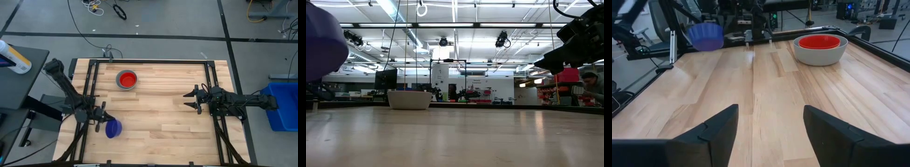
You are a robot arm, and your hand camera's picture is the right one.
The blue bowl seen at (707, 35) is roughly 10.2cm across.
